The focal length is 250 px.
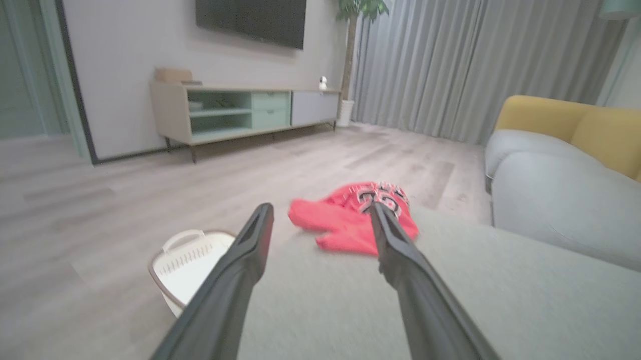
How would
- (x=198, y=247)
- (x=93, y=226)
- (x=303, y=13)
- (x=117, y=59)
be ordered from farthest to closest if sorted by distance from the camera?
(x=303, y=13) → (x=117, y=59) → (x=93, y=226) → (x=198, y=247)

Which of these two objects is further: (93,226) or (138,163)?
(138,163)

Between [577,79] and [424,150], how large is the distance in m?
1.959

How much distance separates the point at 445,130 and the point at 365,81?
1.437 metres

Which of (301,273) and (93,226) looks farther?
(93,226)

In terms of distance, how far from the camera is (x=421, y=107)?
3542 millimetres

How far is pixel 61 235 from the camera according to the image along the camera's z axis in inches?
34.91

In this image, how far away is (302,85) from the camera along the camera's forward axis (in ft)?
9.454

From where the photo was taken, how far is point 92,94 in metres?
1.370

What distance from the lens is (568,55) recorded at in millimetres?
2589

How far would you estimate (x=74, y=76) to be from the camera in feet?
4.170

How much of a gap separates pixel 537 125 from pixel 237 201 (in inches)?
108.45

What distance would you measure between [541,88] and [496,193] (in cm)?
261.2

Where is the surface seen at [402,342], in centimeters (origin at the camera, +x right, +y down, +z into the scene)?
(8.4, 15.8, 25.0)

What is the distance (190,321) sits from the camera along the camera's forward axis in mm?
57

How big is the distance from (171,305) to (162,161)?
4.547ft

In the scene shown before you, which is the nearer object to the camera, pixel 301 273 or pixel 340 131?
pixel 301 273

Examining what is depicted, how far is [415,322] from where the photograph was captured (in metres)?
0.062

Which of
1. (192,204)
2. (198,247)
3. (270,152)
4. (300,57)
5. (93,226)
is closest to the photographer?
(198,247)

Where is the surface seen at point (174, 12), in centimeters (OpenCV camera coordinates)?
(-97.6, -118.9, 156.7)

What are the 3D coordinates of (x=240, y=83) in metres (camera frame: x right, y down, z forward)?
(-0.724, -0.961, 2.170)

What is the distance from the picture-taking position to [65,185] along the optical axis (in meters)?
1.235

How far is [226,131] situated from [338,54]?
7.236 feet
